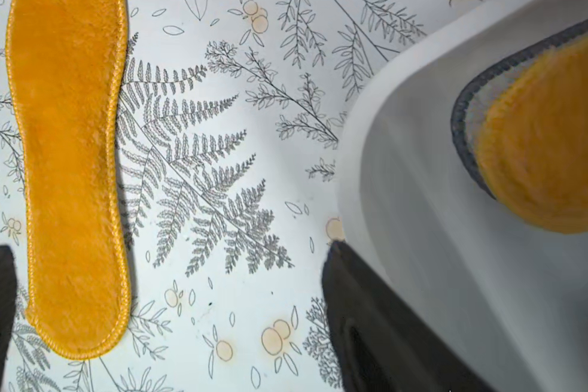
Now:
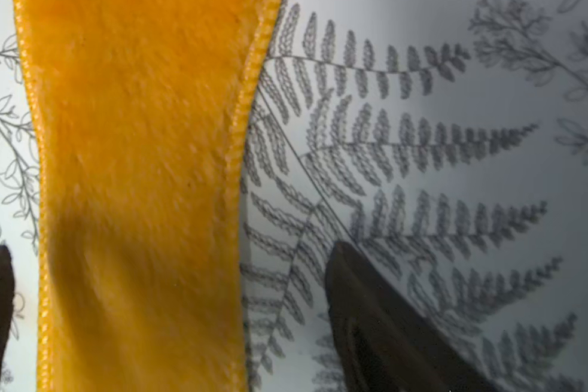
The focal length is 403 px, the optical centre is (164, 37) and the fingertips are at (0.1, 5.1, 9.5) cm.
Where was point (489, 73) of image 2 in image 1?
[215, 75]
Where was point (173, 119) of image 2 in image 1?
[78, 116]
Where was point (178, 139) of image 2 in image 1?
[81, 124]
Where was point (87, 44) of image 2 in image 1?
[40, 88]
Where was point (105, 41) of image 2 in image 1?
[47, 86]
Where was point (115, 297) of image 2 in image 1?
[60, 206]
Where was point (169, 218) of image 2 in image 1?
[80, 162]
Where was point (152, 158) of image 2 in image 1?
[71, 136]
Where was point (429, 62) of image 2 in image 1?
[190, 74]
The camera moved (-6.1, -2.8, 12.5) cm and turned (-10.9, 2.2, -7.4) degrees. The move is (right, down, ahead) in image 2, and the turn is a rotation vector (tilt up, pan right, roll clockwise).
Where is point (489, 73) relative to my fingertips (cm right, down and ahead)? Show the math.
Match in image 1: (215, 75)
Lens distortion: small
With the camera's turn undone = (215, 75) rotated by (10.9, -2.2, 7.4) degrees = (199, 4)
Parallax in x = 199 - 489 = -290 px
Pixels from centre = 199 - 164 = 35 px
Depth = (focal length * move right - pixels from centre * move ahead) / parallax = (403 * (-6.1) - 35 * 12.5) / (-290) = (-2458.3 - 437.5) / (-290) = -2895.8 / (-290) = 10.0 cm
Right of the camera = (x - centre x) * depth / focal length = (489 - 164) * 10.0 / 403 = 8.1 cm
Down from the camera = (y - centre y) * depth / focal length = (73 - 37) * 10.0 / 403 = 0.9 cm
From the fingertips = (right, down, depth) - fingertips = (8.1, 0.9, 10.0) - (0.1, 5.1, 9.5) = (8.0, -4.2, 0.5) cm
Would closing now pinch that exact spot? no
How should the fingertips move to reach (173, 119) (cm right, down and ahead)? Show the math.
Match in image 1: (78, 116)
Lens distortion: small
With the camera's turn undone = (78, 116) rotated by (10.9, -2.2, 7.4) degrees = (59, 26)
Parallax in x = 59 - 173 = -114 px
Pixels from centre = 59 - 164 = -105 px
Depth = (focal length * move right - pixels from centre * move ahead) / parallax = (403 * (-6.1) - (-105) * 12.5) / (-114) = (-2458.3 - (-1312.5)) / (-114) = -1145.8 / (-114) = 10.1 cm
Right of the camera ≈ 0.2 cm
Down from the camera ≈ 1.9 cm
From the fingertips = (right, down, depth) - fingertips = (0.2, 1.9, 10.1) - (0.1, 5.1, 9.5) = (0.1, -3.2, 0.6) cm
Would closing now pinch that exact spot? no
